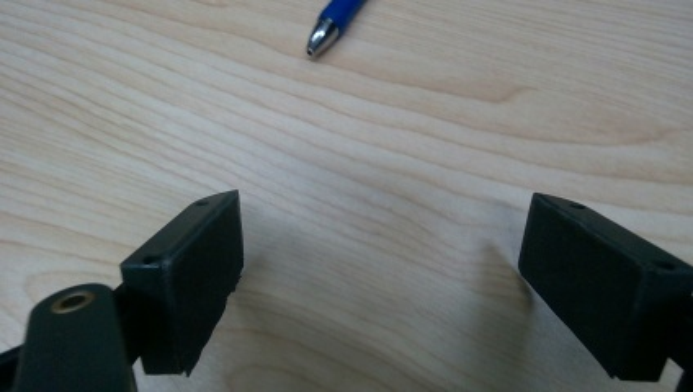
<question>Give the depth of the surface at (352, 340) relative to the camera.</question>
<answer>9.6 cm</answer>
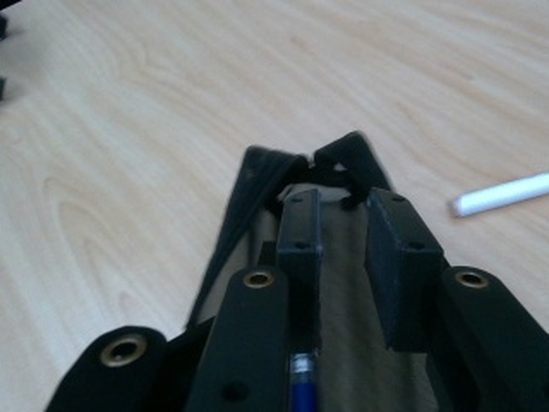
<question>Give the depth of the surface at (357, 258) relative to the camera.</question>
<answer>21.5 cm</answer>
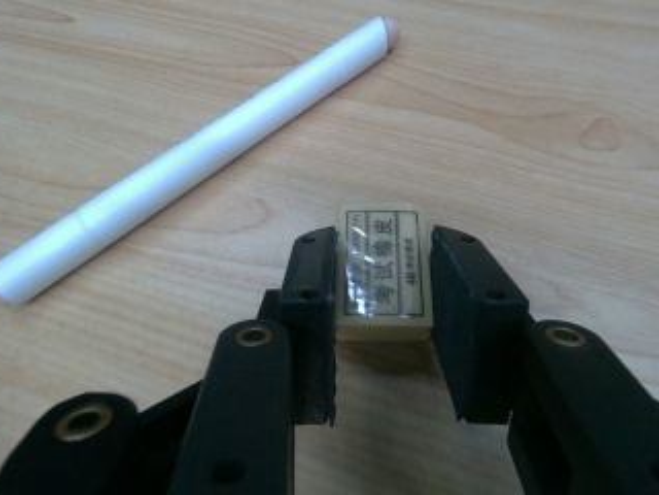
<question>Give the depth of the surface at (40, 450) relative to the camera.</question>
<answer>5.3 cm</answer>
